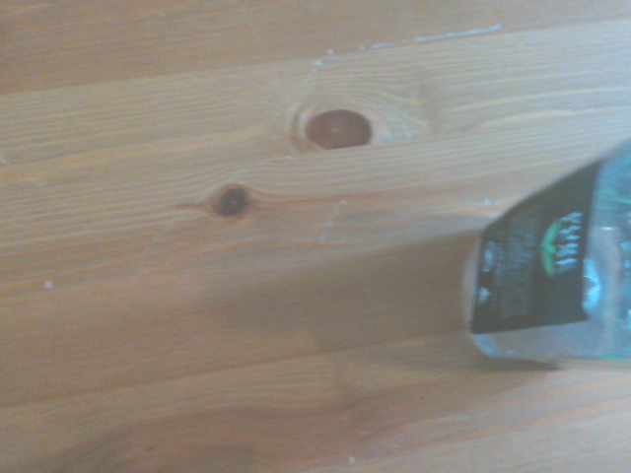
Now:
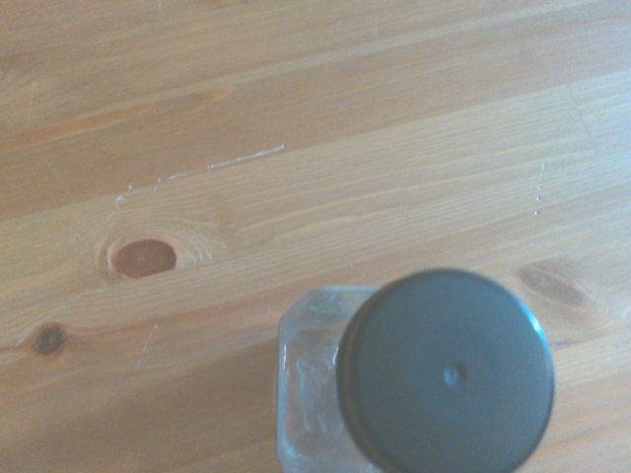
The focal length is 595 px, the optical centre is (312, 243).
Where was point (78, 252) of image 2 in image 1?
[270, 114]
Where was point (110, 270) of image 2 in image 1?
[302, 138]
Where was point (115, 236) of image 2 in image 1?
[310, 101]
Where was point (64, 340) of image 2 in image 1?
[247, 204]
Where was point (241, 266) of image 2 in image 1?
[441, 151]
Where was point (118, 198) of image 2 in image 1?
[317, 62]
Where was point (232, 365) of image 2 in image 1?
[424, 254]
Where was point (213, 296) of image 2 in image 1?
[409, 179]
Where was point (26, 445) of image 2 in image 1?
[202, 305]
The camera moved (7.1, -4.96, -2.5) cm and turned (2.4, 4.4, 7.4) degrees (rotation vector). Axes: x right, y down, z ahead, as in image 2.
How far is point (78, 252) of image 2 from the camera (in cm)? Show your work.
In image 1: (270, 114)
Lens distortion: small
Corrected for the turn = (270, 114) rotated by (-2.4, -4.4, -7.4) degrees = (210, 148)
Parallax in x = 210 - 78 = 132 px
Pixels from centre = 210 - 312 = -102 px
Depth = (focal length * move right - pixels from centre * move ahead) / parallax = (595 * 7.1 - (-102) * (-2.5)) / 132 = (4224.5 - 255) / 132 = 3969.5 / 132 = 30.1 cm
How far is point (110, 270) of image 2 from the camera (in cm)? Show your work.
In image 1: (302, 138)
Lens distortion: small
Corrected for the turn = (302, 138) rotated by (-2.4, -4.4, -7.4) degrees = (245, 168)
Parallax in x = 245 - 110 = 135 px
Pixels from centre = 245 - 312 = -67 px
Depth = (focal length * move right - pixels from centre * move ahead) / parallax = (595 * 7.1 - (-67) * (-2.5)) / 135 = (4224.5 - 167.5) / 135 = 4057 / 135 = 30.1 cm
